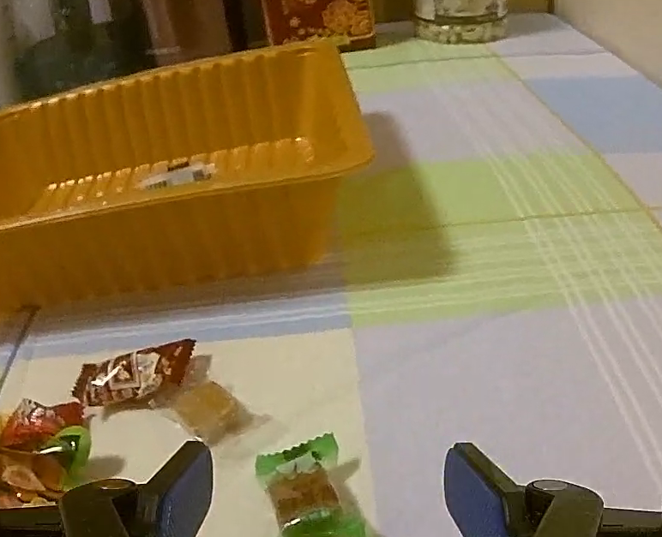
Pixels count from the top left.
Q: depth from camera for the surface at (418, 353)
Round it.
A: around 0.26 meters
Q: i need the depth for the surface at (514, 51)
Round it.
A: around 0.58 meters
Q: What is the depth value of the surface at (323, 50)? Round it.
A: around 0.41 meters
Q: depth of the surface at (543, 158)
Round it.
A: around 0.39 meters
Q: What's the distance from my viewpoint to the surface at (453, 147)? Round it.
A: around 0.42 meters
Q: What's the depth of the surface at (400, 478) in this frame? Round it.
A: around 0.21 meters
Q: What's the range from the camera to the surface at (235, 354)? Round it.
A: around 0.28 meters
